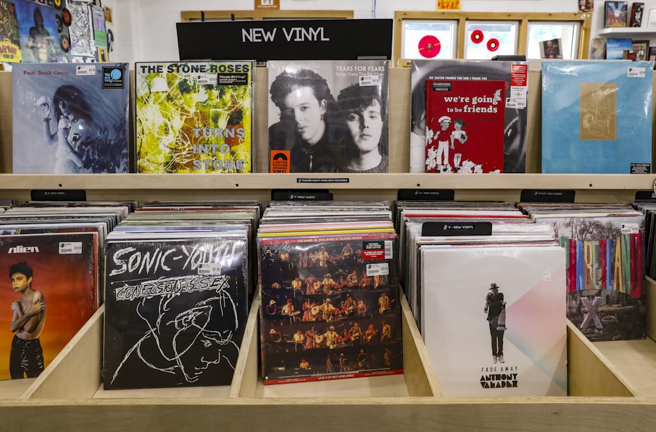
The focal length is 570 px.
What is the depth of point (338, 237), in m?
1.328
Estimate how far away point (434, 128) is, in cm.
150.1
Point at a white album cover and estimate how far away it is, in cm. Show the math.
Pixel: (495, 319)
Opposite edges: (457, 247), (536, 395)
Apparent size = √((536 − 457)² + (395 − 247)²) = 168 px
True size ≈ 37.5 cm
Depth = focal length × true size ÷ apparent size = 570 × 37.5 ÷ 168 = 127.2 cm
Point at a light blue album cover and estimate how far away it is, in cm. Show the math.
Pixel: (71, 118)
Opposite edges: (13, 123), (127, 113)
Apparent size = √((127 − 13)² + (123 − 113)²) = 114 px
True size ≈ 30.0 cm
Depth = focal length × true size ÷ apparent size = 570 × 30.0 ÷ 114 = 150.0 cm
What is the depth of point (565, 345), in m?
1.284
